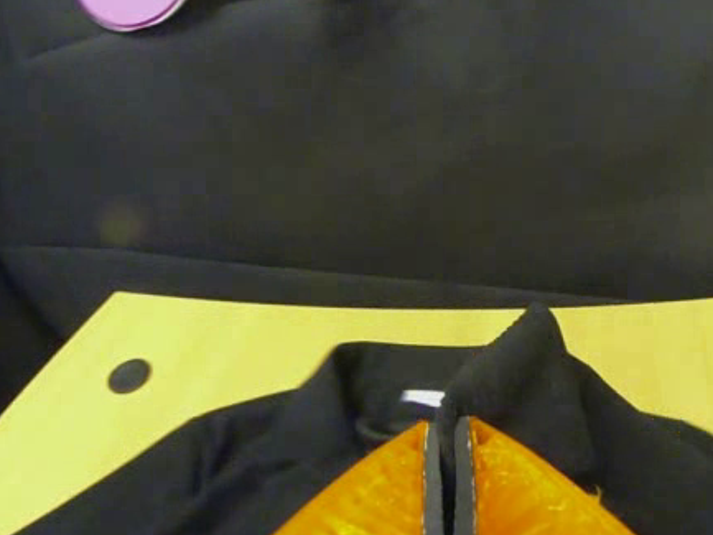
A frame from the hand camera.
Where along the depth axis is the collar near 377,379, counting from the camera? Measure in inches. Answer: roughly 16.6 inches
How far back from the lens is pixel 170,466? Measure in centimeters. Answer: roughly 36.6 centimeters
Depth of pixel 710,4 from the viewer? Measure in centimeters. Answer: roughly 32.2 centimeters
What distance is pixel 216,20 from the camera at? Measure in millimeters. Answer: roughly 486 millimeters
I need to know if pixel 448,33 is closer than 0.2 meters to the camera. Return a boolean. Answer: false
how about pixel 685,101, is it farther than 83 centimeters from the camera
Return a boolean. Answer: false
